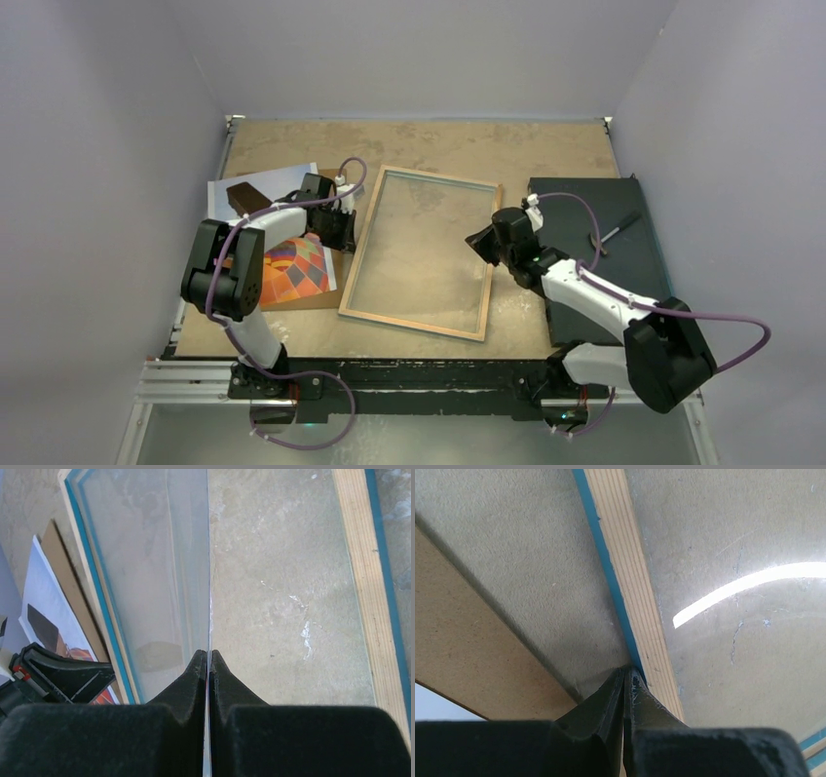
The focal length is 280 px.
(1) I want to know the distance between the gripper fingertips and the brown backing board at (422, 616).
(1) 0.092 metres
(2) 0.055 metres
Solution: (1) 0.092 metres
